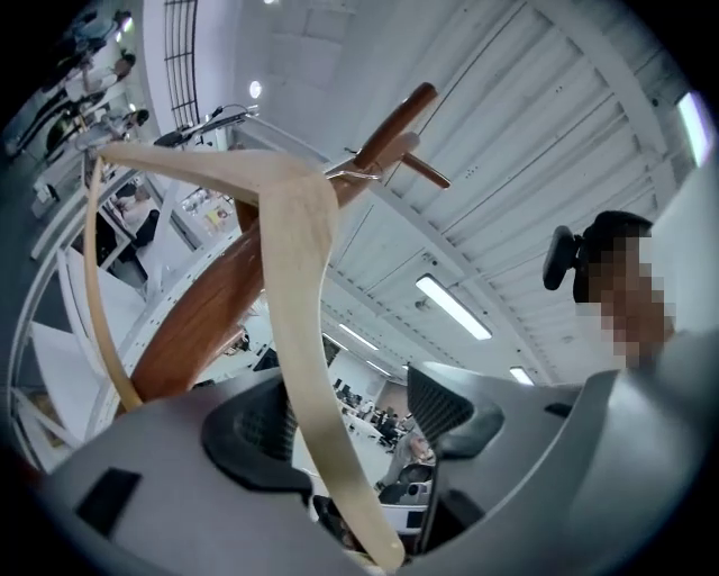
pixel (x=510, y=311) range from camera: 1.65 m
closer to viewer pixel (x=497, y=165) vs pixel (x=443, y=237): pixel (x=497, y=165)
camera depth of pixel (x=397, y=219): 1.56 m
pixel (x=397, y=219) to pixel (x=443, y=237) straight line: 0.50 m
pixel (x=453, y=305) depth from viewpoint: 1.67 m
